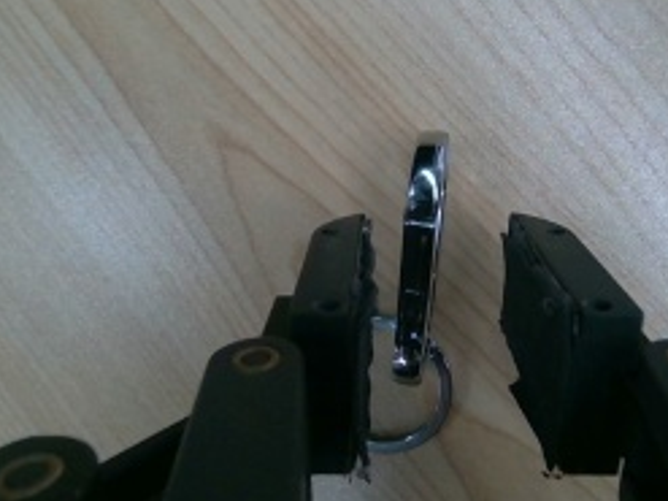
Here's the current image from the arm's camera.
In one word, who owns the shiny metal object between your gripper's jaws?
Unknown
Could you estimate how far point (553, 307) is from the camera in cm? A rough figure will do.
8 centimeters
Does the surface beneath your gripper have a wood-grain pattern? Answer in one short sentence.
Yes, the surface has a wood-grain pattern.
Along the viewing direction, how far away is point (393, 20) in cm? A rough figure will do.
12 centimeters
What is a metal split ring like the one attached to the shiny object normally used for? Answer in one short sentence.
It is normally used for holding keys.
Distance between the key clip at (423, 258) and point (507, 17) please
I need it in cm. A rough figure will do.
6 centimeters
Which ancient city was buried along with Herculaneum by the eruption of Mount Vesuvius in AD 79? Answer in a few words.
The city of Pompeii
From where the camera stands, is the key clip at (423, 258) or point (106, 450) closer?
The key clip at (423, 258)
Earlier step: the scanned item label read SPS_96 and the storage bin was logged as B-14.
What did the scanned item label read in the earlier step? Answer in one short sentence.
The scanned item label read SPS_96.
